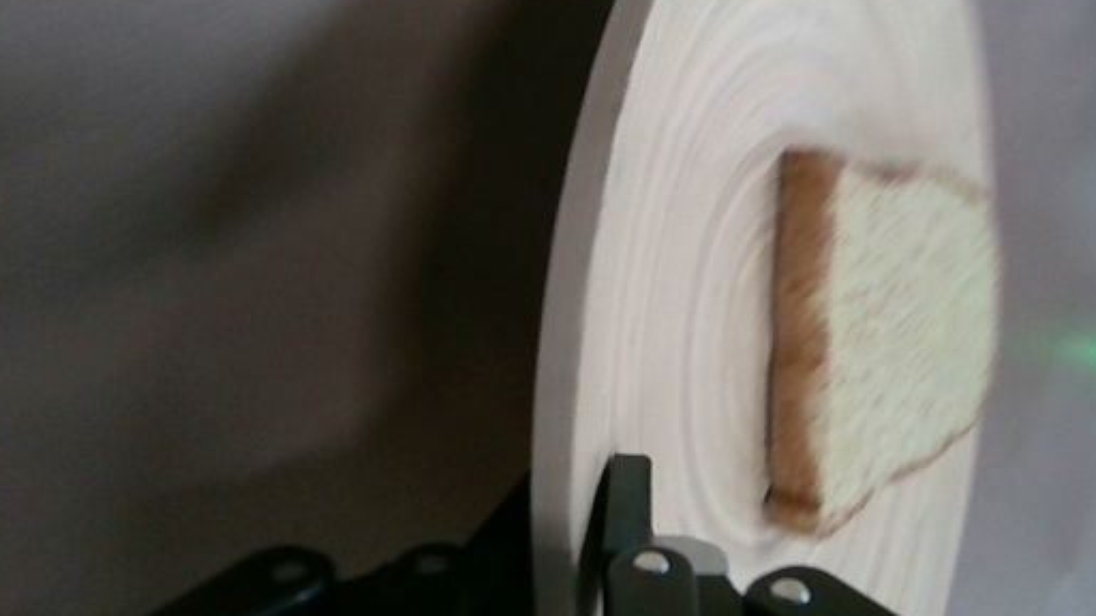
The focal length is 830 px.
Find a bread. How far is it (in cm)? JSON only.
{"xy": [887, 249], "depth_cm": 25.3}
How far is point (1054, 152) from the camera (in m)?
0.62
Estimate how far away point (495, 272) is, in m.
0.20
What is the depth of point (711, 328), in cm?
21.3
